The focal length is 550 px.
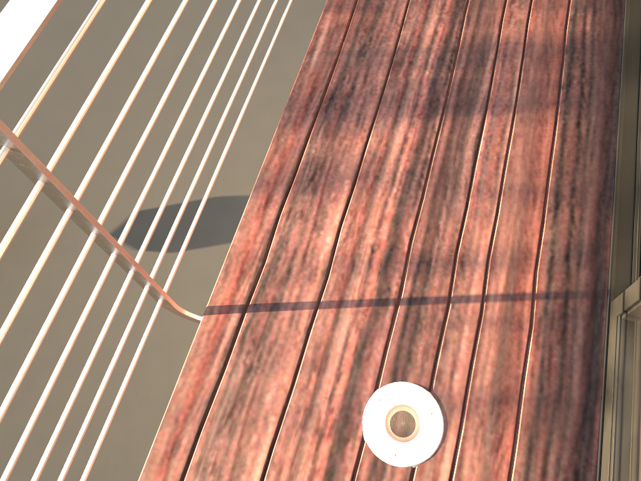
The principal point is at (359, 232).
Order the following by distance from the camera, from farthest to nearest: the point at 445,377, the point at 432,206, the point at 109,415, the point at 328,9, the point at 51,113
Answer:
the point at 51,113
the point at 328,9
the point at 432,206
the point at 445,377
the point at 109,415

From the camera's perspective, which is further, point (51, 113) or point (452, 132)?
point (51, 113)

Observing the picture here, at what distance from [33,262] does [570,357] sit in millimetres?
11666

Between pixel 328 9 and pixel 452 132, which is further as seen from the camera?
pixel 328 9

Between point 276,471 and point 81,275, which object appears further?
point 81,275

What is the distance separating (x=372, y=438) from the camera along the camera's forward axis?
117cm

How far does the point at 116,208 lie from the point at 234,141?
273 cm

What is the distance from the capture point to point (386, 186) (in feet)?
4.77

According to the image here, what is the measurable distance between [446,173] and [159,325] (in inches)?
382

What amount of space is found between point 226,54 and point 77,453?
28.2 ft

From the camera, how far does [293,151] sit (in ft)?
4.94

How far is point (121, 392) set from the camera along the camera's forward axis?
44.8 inches

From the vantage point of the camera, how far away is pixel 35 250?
10.8m

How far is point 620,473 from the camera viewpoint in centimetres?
106

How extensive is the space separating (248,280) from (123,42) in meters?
0.63

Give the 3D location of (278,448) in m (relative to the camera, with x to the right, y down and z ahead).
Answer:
(-0.17, 0.46, 1.17)

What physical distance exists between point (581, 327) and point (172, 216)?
10.6 metres

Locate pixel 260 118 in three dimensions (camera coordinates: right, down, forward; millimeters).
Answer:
(-2123, -2446, 11863)

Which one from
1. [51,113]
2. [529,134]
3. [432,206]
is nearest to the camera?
[432,206]

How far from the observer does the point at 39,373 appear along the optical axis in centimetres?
988

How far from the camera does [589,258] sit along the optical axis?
4.43 feet

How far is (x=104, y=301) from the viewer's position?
10369mm

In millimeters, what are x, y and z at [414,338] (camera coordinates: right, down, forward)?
(127, 244, 1272)
